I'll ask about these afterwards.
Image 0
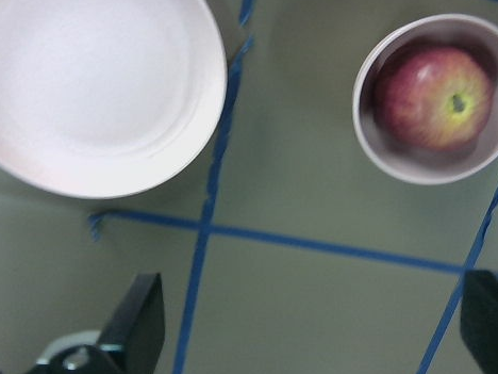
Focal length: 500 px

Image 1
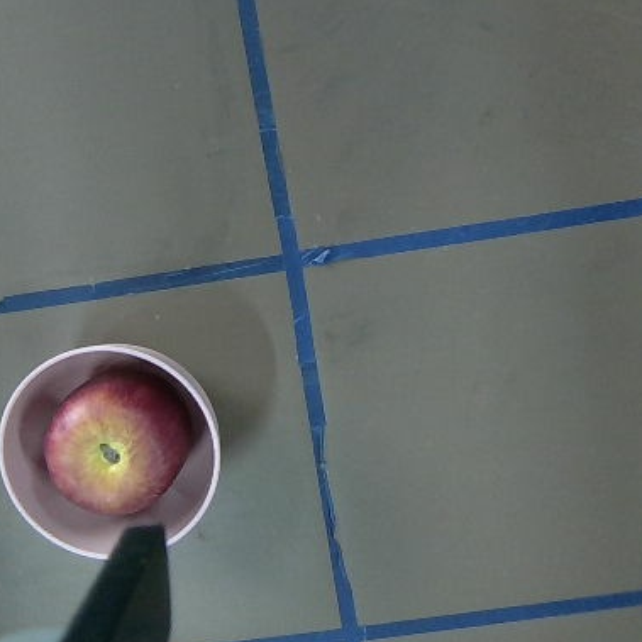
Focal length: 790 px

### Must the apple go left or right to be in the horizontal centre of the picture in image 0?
Left.

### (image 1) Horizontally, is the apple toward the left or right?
Left.

